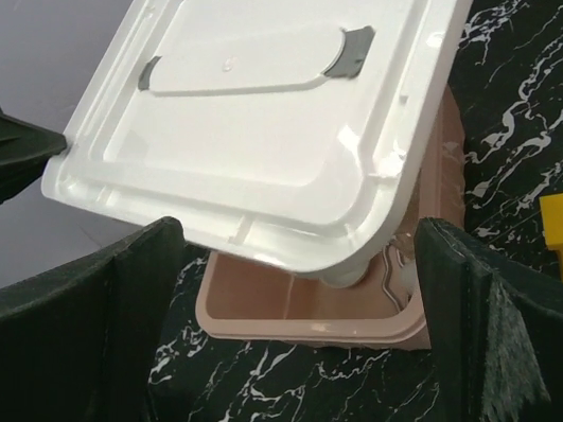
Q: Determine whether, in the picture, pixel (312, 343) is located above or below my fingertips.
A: Below.
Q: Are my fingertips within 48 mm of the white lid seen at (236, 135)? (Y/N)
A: N.
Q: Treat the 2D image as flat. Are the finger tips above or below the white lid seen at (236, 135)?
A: Below.
